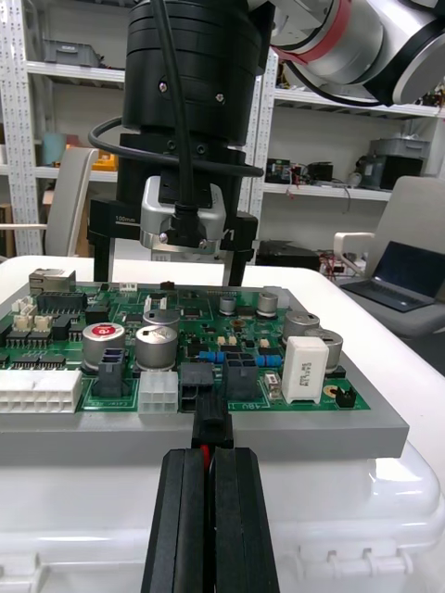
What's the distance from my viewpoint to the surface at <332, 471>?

5.6 in

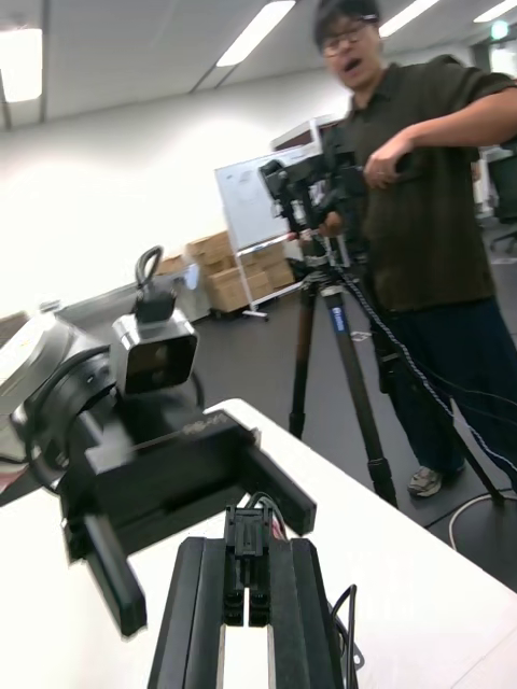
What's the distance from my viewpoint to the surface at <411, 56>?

221.7 in

